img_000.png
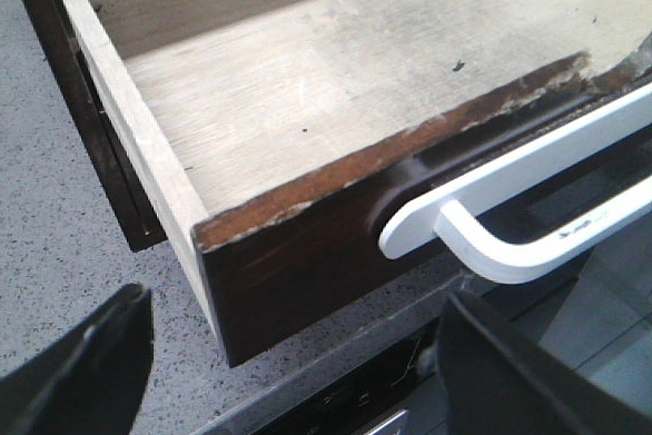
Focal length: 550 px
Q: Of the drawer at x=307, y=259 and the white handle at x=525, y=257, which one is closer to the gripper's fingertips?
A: The drawer
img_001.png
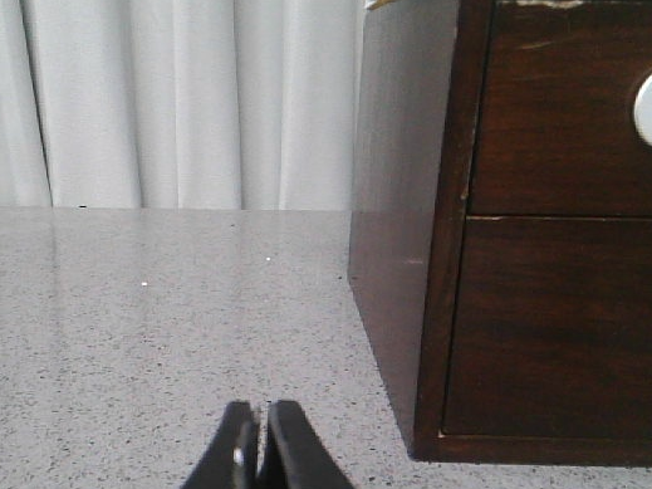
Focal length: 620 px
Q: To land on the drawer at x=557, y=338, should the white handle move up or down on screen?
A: Down
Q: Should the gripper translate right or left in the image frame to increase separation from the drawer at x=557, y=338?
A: Left
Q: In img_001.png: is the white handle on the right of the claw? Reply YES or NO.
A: YES
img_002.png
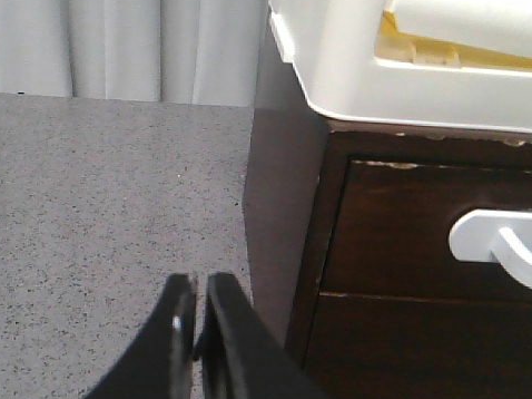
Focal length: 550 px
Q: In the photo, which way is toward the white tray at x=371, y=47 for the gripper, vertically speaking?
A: Up
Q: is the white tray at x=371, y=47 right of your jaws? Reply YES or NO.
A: YES
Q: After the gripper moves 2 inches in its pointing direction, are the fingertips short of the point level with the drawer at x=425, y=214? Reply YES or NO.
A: YES
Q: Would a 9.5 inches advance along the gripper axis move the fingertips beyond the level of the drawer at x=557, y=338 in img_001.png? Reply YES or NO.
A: YES
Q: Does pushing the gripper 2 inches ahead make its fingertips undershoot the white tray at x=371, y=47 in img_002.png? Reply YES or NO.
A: YES
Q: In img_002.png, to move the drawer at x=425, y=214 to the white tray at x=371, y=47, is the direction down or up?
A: Up
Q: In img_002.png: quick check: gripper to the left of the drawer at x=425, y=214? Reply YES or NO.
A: YES
